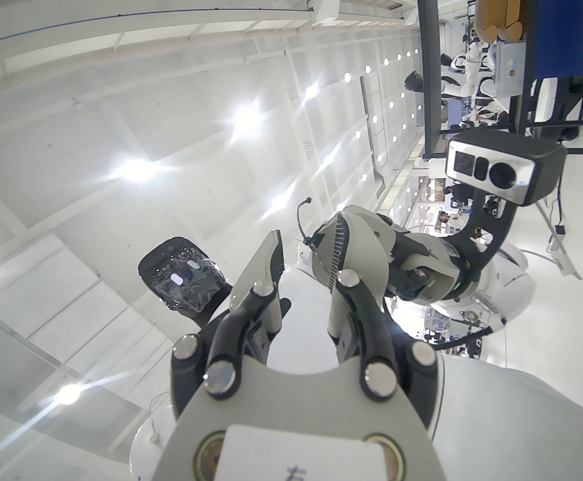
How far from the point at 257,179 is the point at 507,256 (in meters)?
3.959

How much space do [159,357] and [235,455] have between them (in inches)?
190.11

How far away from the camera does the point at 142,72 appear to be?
2.483m

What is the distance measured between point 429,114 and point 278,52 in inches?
152.98

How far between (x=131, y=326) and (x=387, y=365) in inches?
177.34

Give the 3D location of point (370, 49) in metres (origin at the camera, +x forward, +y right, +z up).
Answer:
(5.249, 1.623, 4.438)

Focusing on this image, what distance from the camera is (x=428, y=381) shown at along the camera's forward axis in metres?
0.060

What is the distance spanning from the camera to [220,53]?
3.069 m

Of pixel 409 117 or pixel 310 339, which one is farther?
pixel 409 117

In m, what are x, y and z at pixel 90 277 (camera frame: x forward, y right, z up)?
(2.860, -3.080, -0.693)

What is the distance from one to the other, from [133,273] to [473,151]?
4.013 m

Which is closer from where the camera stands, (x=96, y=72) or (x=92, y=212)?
(x=96, y=72)

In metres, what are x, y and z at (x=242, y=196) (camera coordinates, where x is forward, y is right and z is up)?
(3.868, -1.058, 0.594)

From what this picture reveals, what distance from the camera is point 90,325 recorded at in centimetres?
289.6

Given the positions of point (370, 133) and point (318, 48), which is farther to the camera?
point (370, 133)

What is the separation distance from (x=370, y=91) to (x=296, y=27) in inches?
101.74

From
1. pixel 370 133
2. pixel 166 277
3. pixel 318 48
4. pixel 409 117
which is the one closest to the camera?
pixel 166 277

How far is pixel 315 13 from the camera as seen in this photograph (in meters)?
3.580

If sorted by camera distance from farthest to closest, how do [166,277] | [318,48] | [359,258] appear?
[318,48]
[166,277]
[359,258]

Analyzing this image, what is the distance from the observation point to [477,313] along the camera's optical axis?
21.3cm

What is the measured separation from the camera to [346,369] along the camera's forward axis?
6.0 centimetres

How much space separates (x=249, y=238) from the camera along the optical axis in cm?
406.6

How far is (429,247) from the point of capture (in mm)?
180
